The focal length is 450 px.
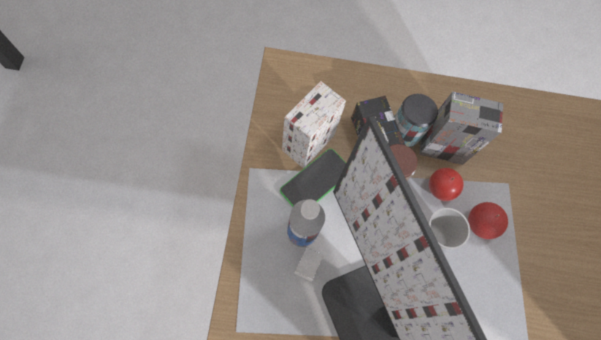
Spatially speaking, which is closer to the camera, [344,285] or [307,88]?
[344,285]

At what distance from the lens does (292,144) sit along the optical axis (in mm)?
873

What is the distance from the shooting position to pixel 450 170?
0.90 metres

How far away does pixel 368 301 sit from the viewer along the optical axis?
0.84 meters

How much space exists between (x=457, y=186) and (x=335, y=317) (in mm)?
348

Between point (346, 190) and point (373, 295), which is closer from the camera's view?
point (346, 190)

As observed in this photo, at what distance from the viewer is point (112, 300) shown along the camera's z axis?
1.46 metres

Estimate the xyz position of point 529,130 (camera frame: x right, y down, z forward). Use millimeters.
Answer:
(517, -88, 1005)

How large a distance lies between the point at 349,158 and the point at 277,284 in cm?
32.6

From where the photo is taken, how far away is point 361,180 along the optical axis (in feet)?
2.10

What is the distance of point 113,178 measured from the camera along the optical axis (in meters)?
1.59

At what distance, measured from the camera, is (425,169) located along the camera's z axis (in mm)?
955

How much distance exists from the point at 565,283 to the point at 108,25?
1.80 m

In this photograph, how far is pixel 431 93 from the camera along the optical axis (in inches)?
40.17

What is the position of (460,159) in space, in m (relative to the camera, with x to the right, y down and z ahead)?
(0.338, -0.022, 0.941)

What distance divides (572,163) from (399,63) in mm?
974

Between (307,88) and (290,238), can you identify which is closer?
(290,238)
